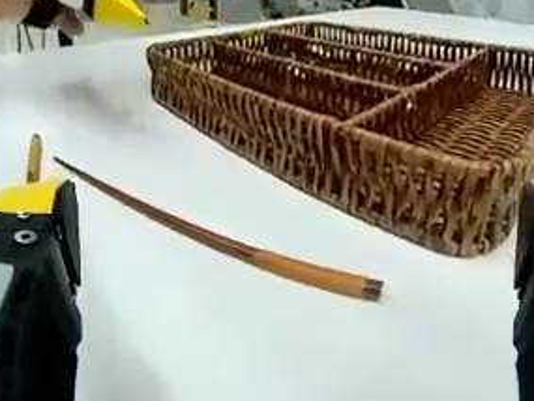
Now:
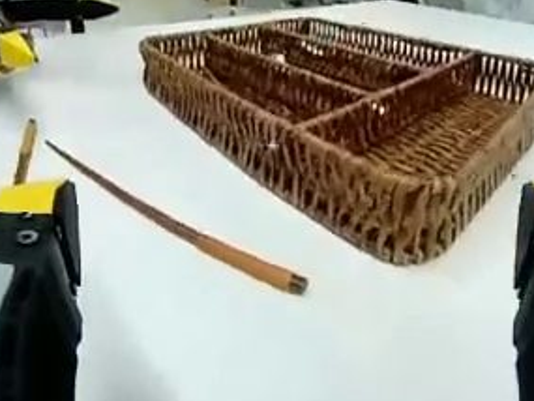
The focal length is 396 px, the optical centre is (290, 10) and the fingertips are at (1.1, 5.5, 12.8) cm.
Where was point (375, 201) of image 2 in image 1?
[442, 192]
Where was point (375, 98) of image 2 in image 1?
[410, 93]
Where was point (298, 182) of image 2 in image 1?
[349, 183]
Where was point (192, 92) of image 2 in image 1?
[214, 97]
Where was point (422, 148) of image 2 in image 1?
[456, 143]
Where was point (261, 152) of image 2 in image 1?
[303, 154]
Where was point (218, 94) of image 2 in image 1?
[247, 97]
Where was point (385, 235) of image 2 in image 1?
[451, 227]
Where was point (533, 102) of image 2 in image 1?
out of view
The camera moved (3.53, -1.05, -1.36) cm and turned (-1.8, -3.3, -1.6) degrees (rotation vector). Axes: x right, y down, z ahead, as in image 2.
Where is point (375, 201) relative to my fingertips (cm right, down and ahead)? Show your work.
Same point in image 1: (442, 192)
Lens distortion: too large to triangulate
Depth ≈ 16.8 cm
Right of the camera ≈ 4.0 cm
Down from the camera ≈ 9.0 cm
From the fingertips = (right, down, depth) − fingertips = (4.0, 9.0, 16.8) − (1.1, 5.5, 12.8) = (2.9, 3.5, 4.0) cm
Is that point where the fingertips would close? no
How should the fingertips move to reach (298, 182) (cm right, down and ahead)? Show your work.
Same point in image 1: (349, 183)
Lens distortion: large, but it mostly cancels out here
Without the rotation = (349, 183) rotated by (1.8, 3.3, 1.6) degrees = (367, 172)
Disparity in x = 367 − 298 = 69 px
Pixels from centre = 367 − 290 = 77 px
Depth = (focal length × move right − pixels from centre × move ahead) ÷ disparity = (396 × 3.53 − 77 × (-1.36)) ÷ 69 = (1397.88 − (-104.72)) ÷ 69 = 1502.6 ÷ 69 = 21.8 cm
Right of the camera ≈ 0.5 cm
Down from the camera ≈ 10.1 cm
From the fingertips = (right, down, depth) − fingertips = (0.5, 10.1, 21.8) − (1.1, 5.5, 12.8) = (-0.6, 4.6, 9.0) cm
Is that point where the fingertips would close? no
